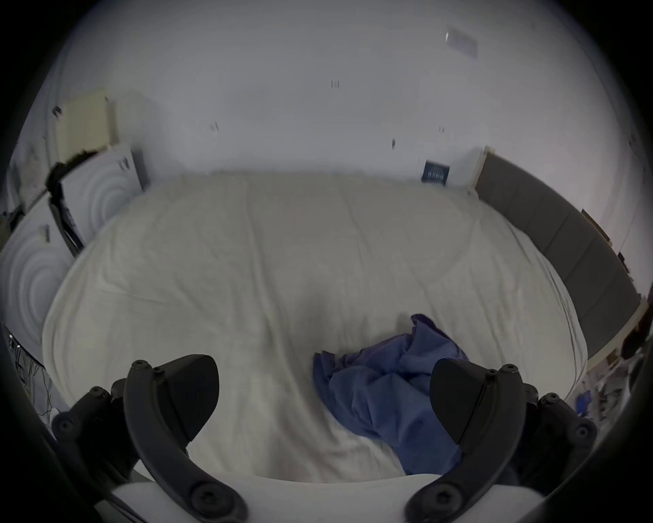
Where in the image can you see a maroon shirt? No maroon shirt in view, so I can't say.
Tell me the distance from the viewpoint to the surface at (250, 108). around 28.8 inches
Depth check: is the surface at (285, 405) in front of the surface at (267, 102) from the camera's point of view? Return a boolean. true
